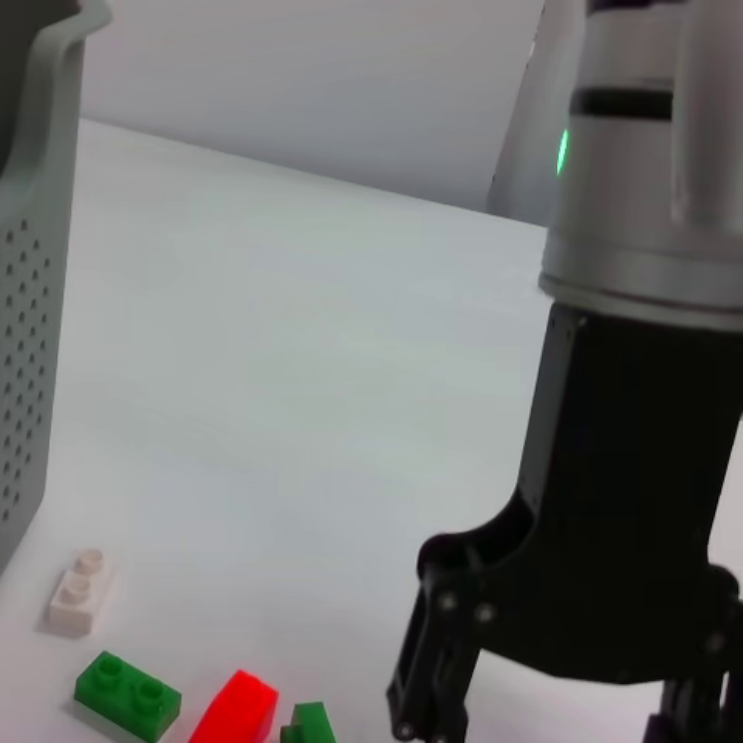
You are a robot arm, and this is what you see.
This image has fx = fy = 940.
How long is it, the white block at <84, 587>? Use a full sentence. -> The estimated length of the white block at <84, 587> is 31 mm.
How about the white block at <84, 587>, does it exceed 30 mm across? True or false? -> False
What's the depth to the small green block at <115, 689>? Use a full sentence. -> Along the camera's viewing axis, the small green block at <115, 689> is 301 mm out.
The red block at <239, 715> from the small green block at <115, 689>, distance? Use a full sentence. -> Between the red block at <239, 715> and the small green block at <115, 689>, the distance is 41 mm.
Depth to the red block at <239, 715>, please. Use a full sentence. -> Seen from the camera, the red block at <239, 715> lies at a depth of 289 mm.
